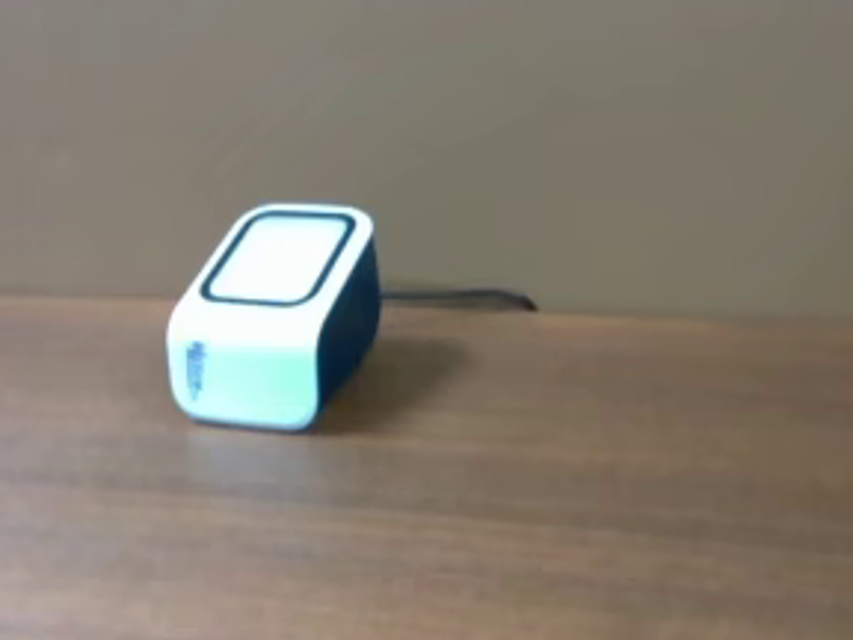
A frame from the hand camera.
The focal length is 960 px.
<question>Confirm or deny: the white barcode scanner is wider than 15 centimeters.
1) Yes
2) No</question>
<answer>2</answer>
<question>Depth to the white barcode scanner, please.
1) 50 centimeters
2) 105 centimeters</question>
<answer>1</answer>
